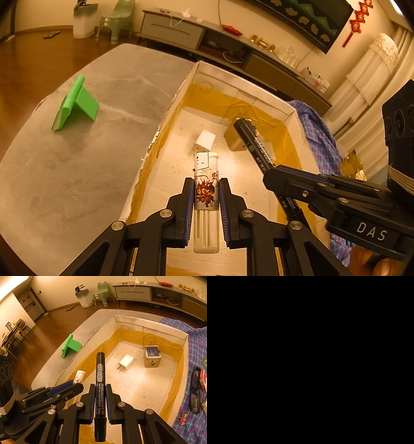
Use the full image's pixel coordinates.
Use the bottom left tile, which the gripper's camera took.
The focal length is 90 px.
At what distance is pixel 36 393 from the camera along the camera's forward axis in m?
0.126

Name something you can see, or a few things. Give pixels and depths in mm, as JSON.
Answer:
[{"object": "gold square tin", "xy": [152, 358], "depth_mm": 222}, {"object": "black marker pen", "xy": [100, 381], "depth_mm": 122}, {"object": "white plug adapter", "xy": [126, 361], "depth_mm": 273}]

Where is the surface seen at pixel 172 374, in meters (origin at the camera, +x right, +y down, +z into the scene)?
(0.208, 0.042, 0.218)

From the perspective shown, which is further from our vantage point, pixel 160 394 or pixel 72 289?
pixel 72 289

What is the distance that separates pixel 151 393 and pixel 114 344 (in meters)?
0.198

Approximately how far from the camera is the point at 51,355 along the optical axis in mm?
1329

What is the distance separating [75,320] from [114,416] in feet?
6.444

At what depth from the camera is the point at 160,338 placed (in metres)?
0.216

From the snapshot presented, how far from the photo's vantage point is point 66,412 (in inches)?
2.71

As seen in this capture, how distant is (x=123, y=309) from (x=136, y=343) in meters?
1.439

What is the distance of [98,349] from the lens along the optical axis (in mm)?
259

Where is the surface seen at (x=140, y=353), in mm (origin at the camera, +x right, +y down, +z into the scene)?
(128, -24, 297)

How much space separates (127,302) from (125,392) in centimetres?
187.9

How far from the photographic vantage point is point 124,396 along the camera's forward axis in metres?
0.235

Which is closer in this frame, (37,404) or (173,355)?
(37,404)

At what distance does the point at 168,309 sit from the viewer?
3.671 ft

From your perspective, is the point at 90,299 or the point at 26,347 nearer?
the point at 90,299

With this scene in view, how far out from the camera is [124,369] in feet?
0.927
